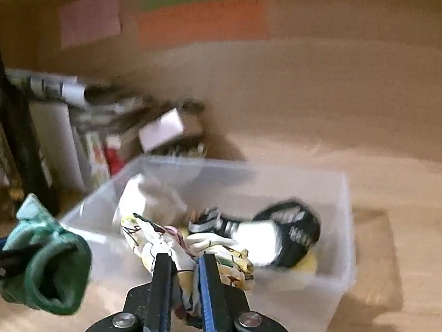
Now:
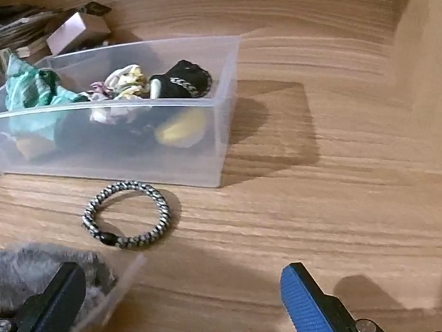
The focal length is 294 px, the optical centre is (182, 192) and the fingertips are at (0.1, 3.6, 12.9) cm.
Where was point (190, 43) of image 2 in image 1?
[296, 174]
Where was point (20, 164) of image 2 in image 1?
[115, 278]
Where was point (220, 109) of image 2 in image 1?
[344, 286]
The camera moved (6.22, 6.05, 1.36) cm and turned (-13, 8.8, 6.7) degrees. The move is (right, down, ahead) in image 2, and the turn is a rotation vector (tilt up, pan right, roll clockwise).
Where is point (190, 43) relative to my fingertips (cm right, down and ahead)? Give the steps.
In image 1: (296, 174)
Lens distortion: too large to triangulate
Depth by eye ≈ 29.2 cm
Right of the camera ≈ 0.9 cm
Down from the camera ≈ -16.2 cm
Offset = (right, down, depth) - fingertips = (0.9, -16.2, 29.2) - (0.1, 3.6, 12.9) = (0.8, -19.8, 16.3) cm
Between the fingers? no
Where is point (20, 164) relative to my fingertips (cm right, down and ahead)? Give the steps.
In image 1: (115, 278)
Lens distortion: too large to triangulate
Depth by eye ≈ 26.5 cm
Right of the camera ≈ -16.4 cm
Down from the camera ≈ -2.8 cm
Offset = (right, down, depth) - fingertips = (-16.4, -2.8, 26.5) - (0.1, 3.6, 12.9) = (-16.5, -6.4, 13.6) cm
Between the fingers? no
